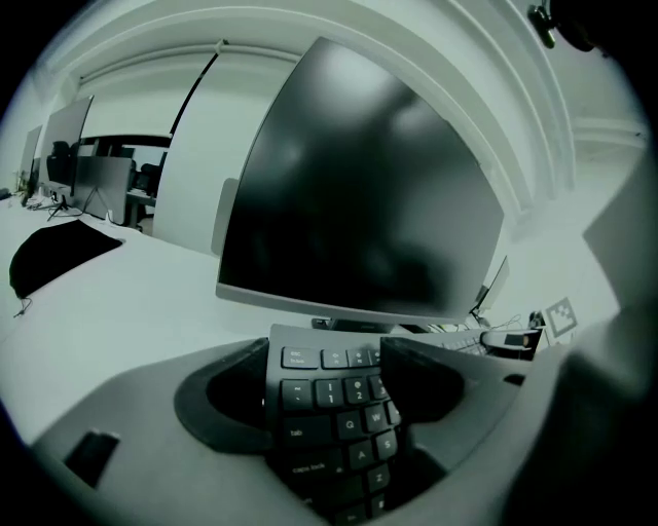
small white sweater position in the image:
small white sweater not visible
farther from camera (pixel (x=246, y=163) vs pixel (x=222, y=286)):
pixel (x=222, y=286)
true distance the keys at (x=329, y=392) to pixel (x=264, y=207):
149 millimetres
